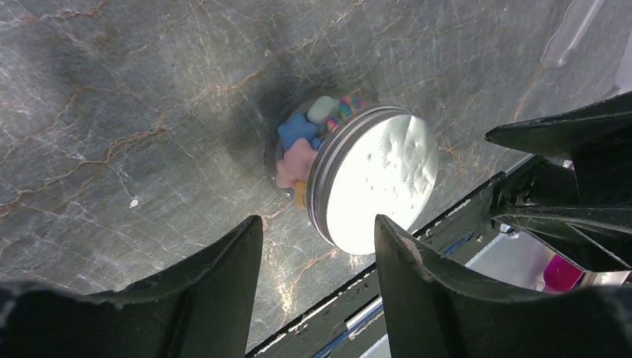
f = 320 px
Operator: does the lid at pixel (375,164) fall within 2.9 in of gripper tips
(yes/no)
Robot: yes
